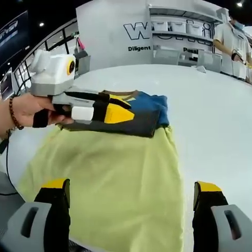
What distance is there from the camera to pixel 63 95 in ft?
0.478

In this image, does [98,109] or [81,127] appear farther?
[81,127]

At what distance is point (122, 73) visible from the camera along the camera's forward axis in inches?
28.43

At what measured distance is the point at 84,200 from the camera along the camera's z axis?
0.142 metres

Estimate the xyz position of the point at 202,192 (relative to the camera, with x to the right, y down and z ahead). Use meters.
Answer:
(0.064, 0.056, 0.064)

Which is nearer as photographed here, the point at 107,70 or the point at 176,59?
the point at 107,70

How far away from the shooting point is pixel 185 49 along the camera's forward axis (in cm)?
186.7

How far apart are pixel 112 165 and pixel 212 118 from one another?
291 mm

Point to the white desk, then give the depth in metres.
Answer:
[218, 105], 0.292 metres

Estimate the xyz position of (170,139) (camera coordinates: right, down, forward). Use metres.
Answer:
(0.089, 0.026, 0.210)

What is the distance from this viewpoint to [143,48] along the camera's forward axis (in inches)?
83.44

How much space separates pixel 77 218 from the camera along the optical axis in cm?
11.5

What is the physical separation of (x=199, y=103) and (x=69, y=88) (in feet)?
1.237

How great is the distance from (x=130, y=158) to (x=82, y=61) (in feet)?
8.120

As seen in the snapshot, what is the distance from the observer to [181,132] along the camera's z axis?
0.226 meters

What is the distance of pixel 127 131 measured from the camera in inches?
9.76

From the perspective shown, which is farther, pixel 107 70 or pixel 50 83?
pixel 107 70

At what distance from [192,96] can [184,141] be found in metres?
0.240
